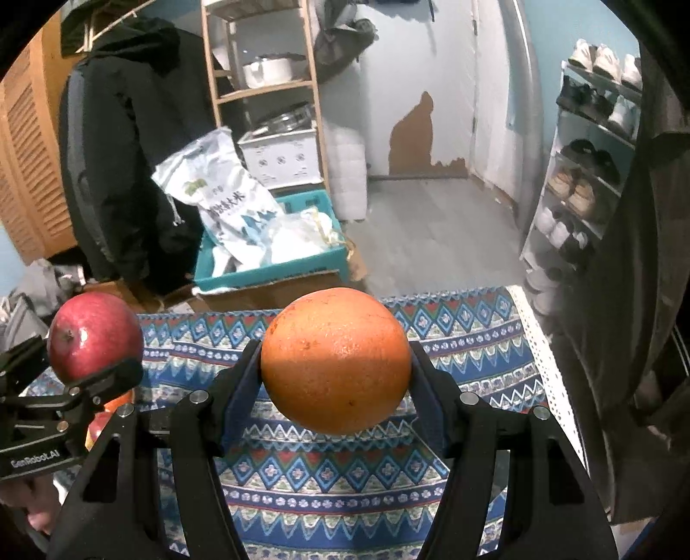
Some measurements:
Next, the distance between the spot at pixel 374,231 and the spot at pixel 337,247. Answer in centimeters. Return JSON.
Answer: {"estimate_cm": 68.4}
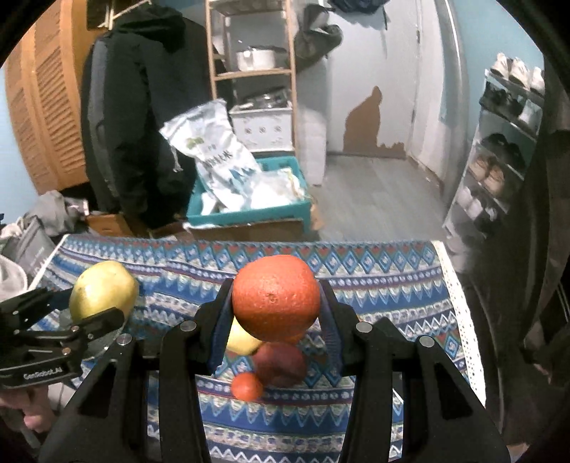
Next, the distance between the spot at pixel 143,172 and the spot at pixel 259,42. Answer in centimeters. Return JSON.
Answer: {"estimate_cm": 77.4}
